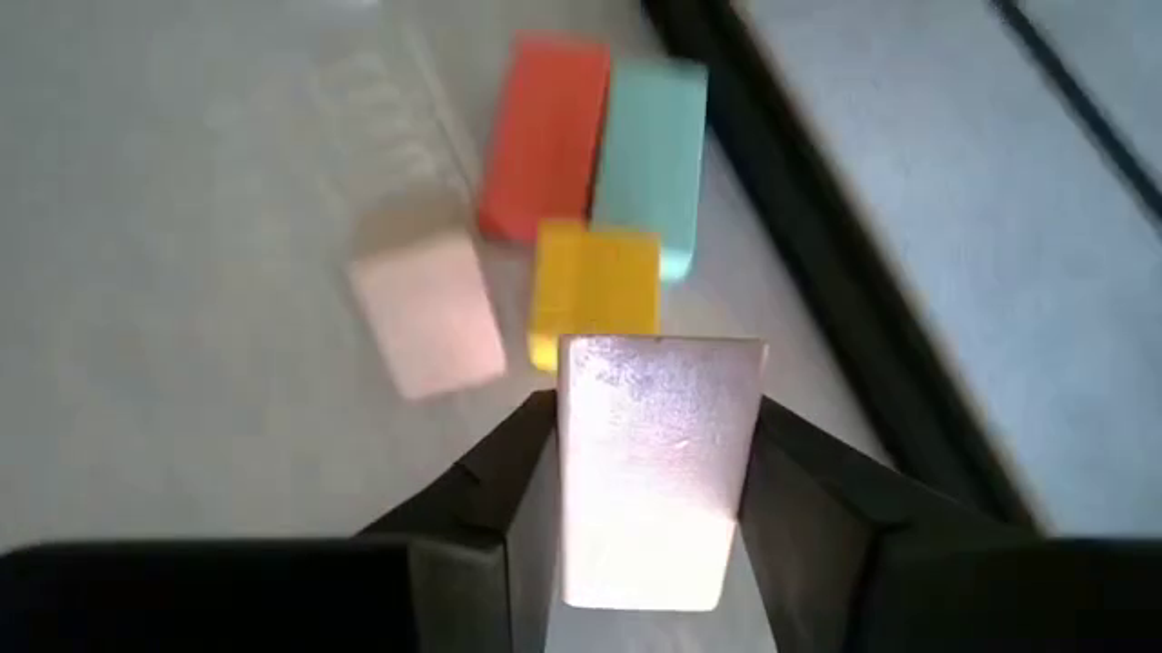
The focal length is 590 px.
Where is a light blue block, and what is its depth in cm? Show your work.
Position in the image: (656, 111)
Edge pixels: (599, 165), (699, 173)
Size in pixels = √((699 − 599)² + (173 − 165)²) = 100 px
Real size ≈ 2.9 cm
Depth = focal length × real size / size in pixels = 590 × 2.9 / 100 = 17.1 cm
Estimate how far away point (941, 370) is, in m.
0.162
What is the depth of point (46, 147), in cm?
18.0
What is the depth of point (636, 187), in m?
0.169
